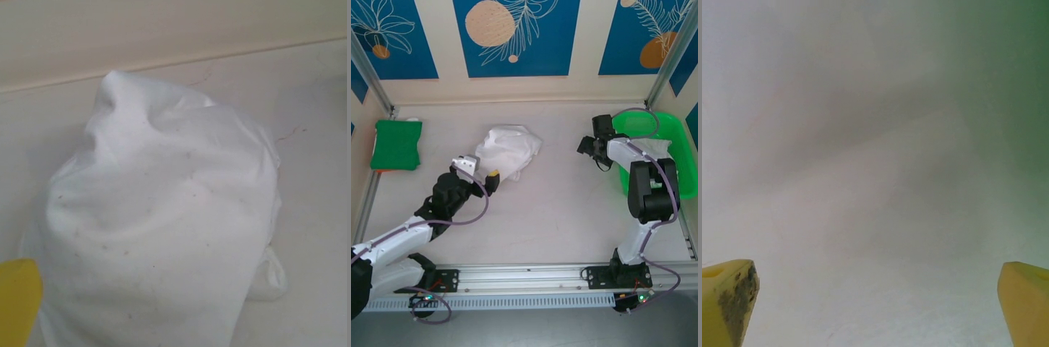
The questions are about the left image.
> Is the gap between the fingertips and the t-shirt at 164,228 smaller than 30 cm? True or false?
true
